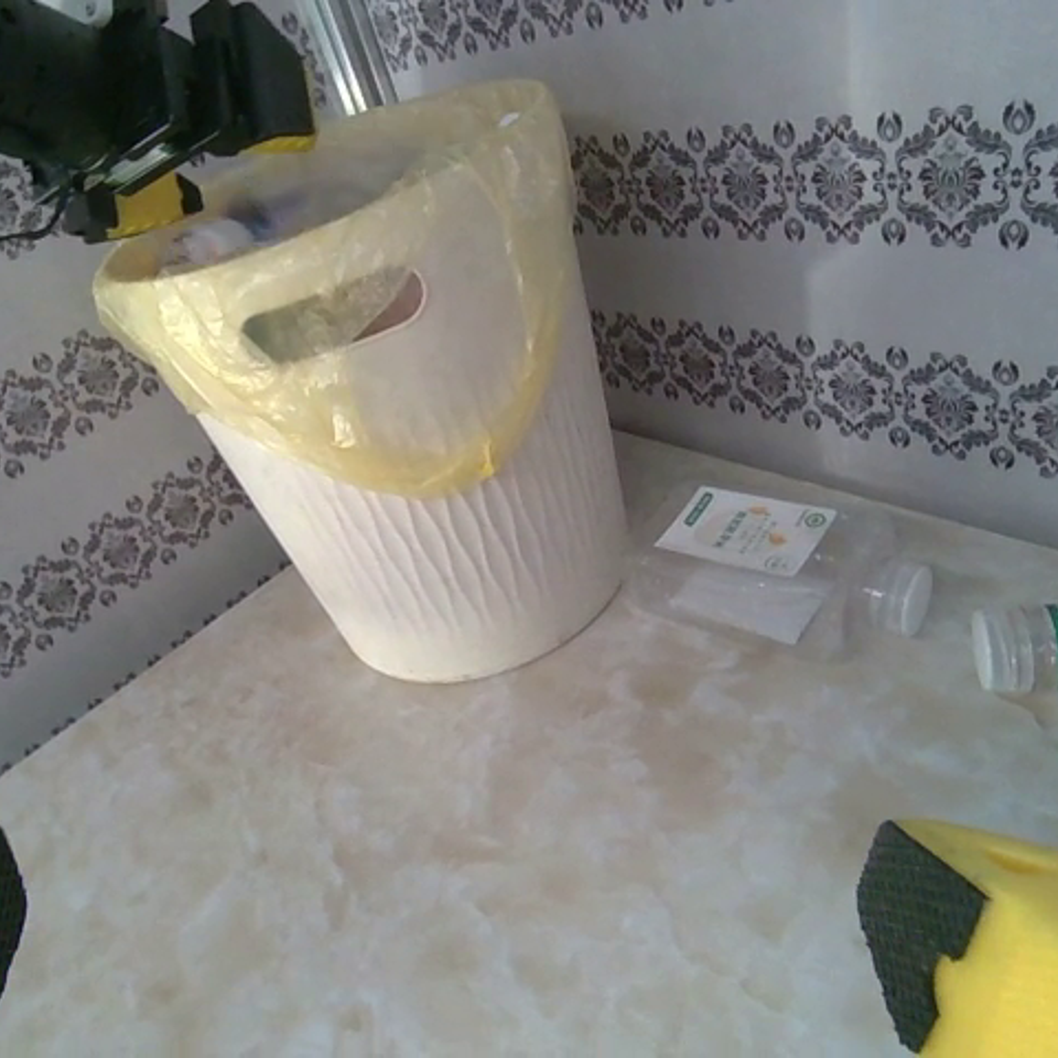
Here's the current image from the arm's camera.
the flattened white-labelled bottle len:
0.158m
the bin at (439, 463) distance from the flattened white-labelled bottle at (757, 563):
0.188m
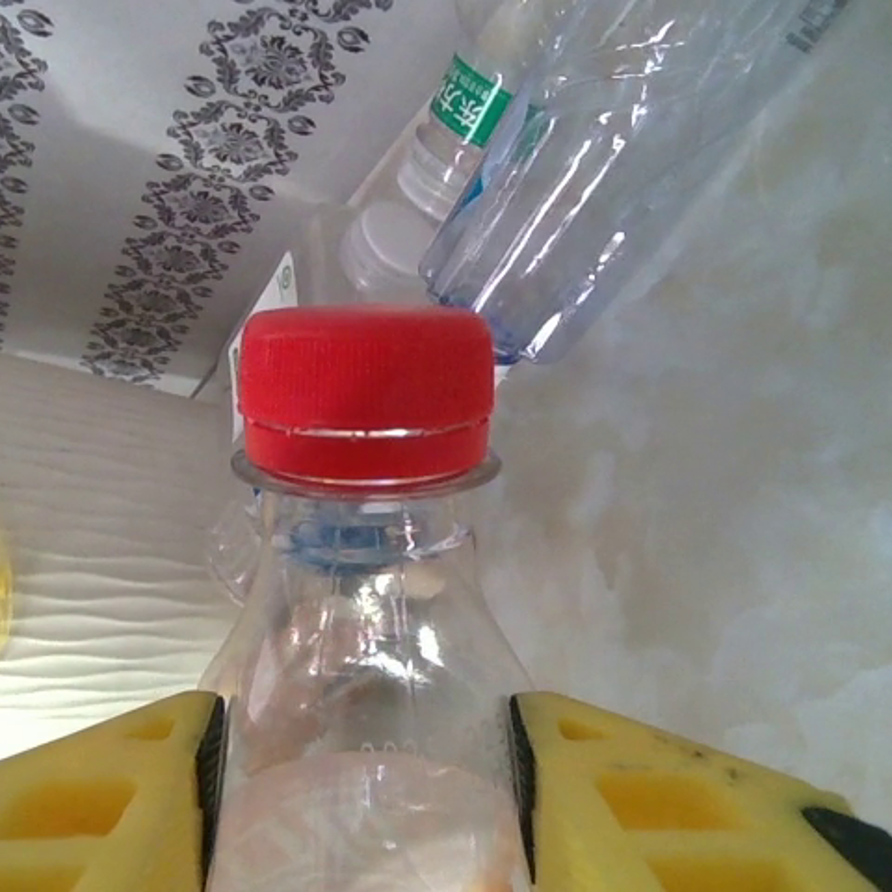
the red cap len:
0.027m
